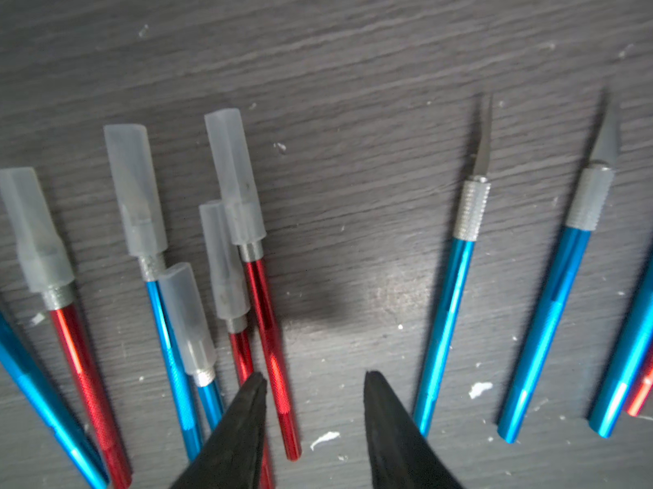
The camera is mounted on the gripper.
The distance between the camera and the spot at [373, 433] comes out to 86 mm.
From the viewpoint of this photo, the spot at [299, 299] is 110 mm away.
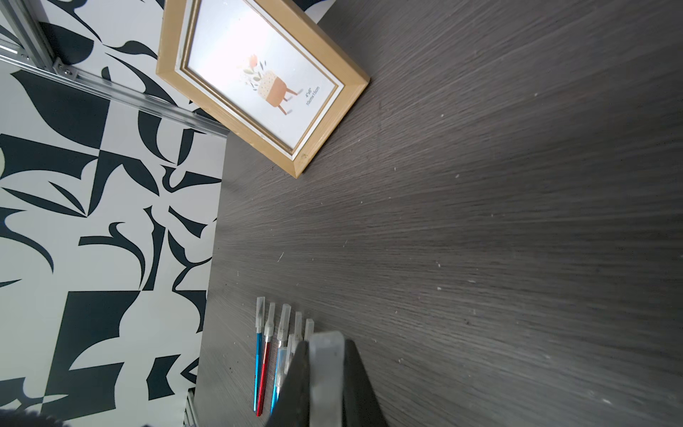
The distance between the camera and the spot at [548, 356] comes out to 115 mm.
From the viewpoint of this photo, the spot at [110, 40] is 535 mm away.
